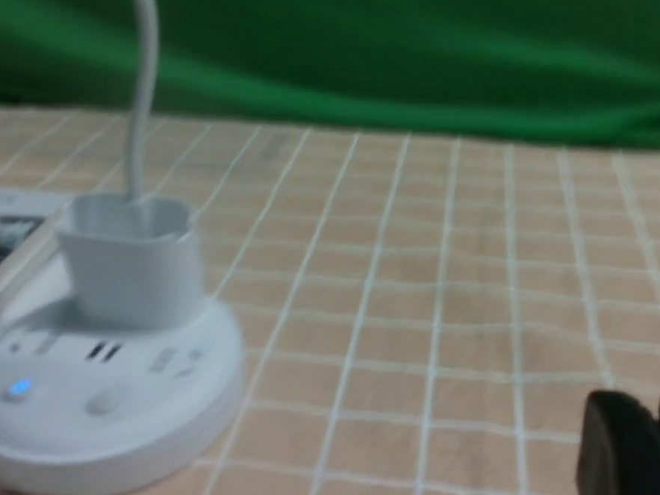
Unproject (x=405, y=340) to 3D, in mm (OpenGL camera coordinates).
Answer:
(46, -57, -410)

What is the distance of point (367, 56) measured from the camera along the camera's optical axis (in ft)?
2.136

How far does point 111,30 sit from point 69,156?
6.14 inches

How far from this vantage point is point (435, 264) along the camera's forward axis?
47.7cm

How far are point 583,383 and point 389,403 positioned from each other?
11.2 cm

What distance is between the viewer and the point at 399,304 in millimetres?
441

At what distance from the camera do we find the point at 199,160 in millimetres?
636

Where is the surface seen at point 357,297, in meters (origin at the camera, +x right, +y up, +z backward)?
(0.018, -0.033, -0.448)

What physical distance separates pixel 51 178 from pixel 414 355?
0.354 metres

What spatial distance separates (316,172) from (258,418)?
0.291 meters

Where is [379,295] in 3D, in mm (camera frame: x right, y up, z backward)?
(33, -32, -450)

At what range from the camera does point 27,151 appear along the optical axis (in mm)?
629

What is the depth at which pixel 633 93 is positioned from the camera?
608 millimetres

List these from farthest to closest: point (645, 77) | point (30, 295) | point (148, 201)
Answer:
point (645, 77), point (30, 295), point (148, 201)

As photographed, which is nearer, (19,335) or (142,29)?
(142,29)

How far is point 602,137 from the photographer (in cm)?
62.0

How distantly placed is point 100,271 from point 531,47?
432 millimetres

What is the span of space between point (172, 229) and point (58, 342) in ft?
0.274

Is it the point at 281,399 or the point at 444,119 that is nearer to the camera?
the point at 281,399

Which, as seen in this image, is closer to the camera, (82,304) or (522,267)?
(82,304)

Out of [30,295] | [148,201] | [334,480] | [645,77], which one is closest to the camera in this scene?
[334,480]

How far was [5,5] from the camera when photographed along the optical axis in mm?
688

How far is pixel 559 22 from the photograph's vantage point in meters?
0.590
